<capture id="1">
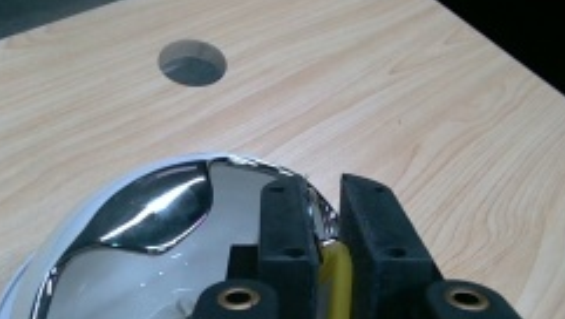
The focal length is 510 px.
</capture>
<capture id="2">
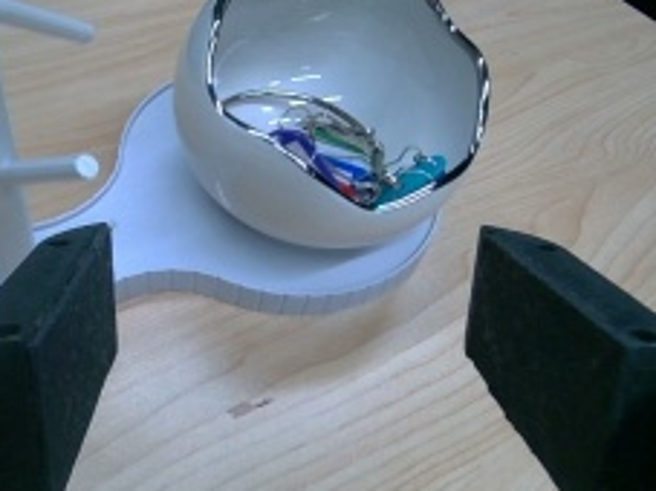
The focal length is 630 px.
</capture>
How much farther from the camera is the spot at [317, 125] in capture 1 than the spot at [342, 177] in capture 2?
7.0cm
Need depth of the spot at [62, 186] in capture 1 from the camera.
roughly 29.1cm
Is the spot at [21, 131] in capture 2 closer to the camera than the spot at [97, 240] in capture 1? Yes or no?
no
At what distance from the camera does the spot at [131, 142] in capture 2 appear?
roughly 31.0cm
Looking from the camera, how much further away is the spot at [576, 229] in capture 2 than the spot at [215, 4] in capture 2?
roughly 12.8cm
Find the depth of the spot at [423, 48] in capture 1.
roughly 44.3cm
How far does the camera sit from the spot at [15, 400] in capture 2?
roughly 6.6cm
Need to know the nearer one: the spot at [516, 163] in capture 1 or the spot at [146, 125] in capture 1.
the spot at [146, 125] in capture 1
